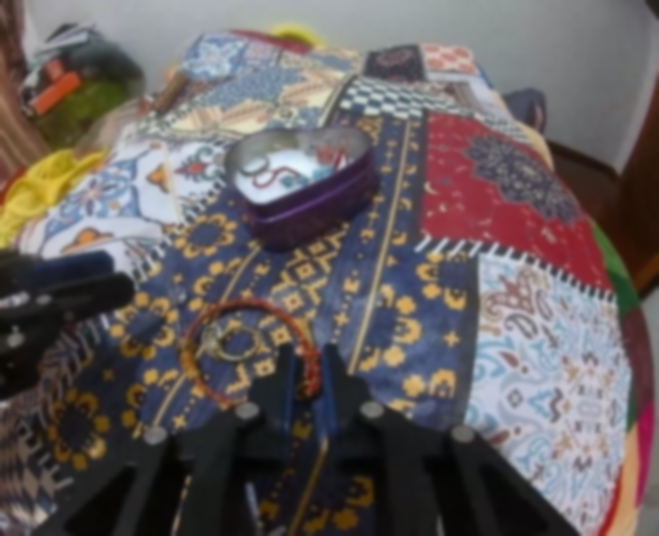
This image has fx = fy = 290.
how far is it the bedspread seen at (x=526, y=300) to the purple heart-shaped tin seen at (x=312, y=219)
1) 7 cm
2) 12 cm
2) 12 cm
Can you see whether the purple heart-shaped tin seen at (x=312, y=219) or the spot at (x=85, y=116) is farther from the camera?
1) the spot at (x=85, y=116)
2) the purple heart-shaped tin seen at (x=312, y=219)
1) the spot at (x=85, y=116)
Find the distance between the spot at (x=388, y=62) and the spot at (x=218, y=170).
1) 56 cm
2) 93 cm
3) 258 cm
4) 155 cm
1) 56 cm
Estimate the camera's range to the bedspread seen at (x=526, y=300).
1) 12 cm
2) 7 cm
1) 12 cm
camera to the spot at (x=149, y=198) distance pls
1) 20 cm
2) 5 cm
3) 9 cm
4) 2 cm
1) 20 cm
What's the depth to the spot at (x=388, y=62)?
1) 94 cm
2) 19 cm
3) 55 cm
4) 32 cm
3) 55 cm
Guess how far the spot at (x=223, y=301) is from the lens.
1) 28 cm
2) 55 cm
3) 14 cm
3) 14 cm
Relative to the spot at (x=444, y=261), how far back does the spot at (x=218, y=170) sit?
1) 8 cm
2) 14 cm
1) 8 cm
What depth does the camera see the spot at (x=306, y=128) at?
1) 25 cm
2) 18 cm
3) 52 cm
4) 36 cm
1) 25 cm
